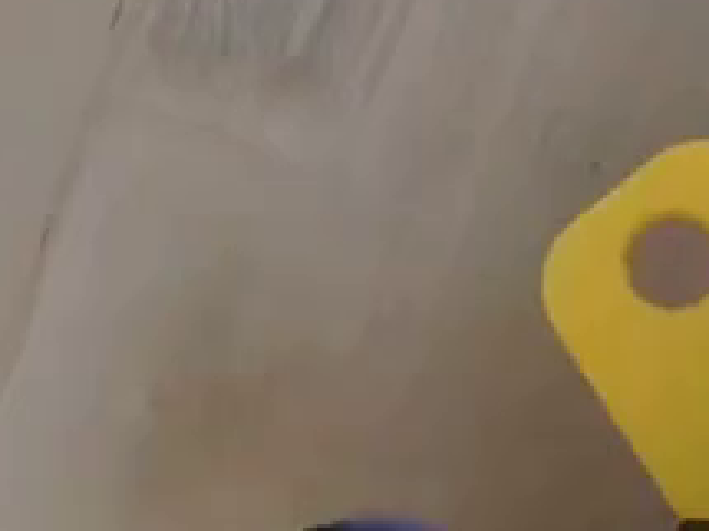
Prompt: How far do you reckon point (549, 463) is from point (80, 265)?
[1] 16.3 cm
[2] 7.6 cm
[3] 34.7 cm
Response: 2

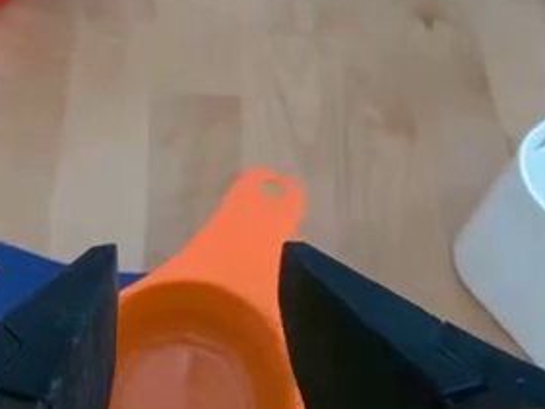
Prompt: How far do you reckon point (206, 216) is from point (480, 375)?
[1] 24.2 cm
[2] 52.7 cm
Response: 1

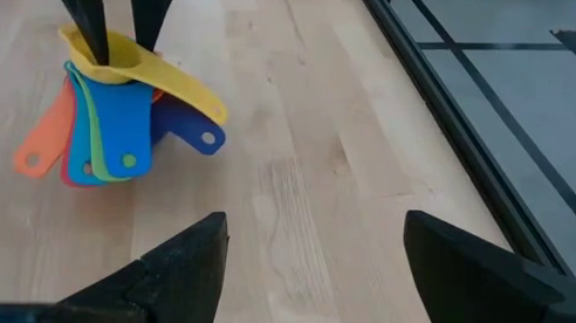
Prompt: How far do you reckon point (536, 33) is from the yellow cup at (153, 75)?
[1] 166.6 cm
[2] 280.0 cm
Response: 2

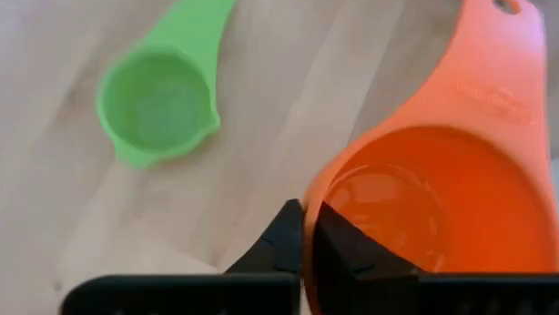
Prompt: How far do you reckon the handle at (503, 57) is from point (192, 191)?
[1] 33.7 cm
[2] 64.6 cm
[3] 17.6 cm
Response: 3

